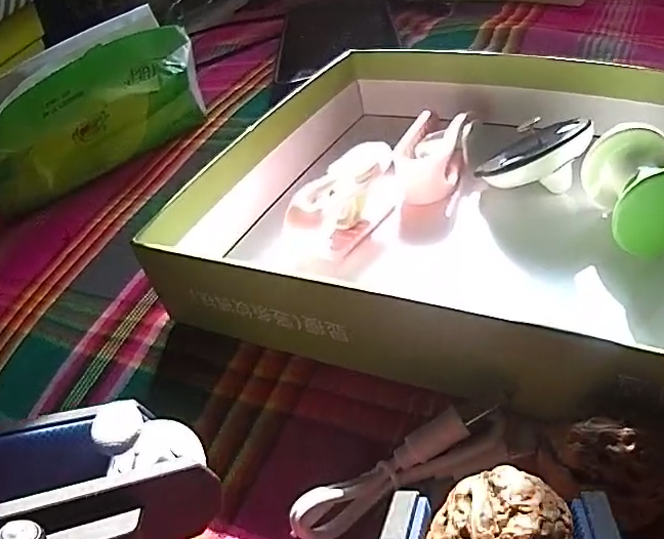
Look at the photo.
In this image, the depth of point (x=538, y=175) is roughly 20.8 cm.
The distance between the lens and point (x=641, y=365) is 11.9 cm.
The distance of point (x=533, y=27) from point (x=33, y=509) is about 35.7 cm.
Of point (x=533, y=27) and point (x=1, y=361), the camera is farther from point (x=533, y=27).
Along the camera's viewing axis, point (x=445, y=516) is 10.5 cm out.
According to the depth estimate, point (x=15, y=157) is 31.9 cm from the camera.
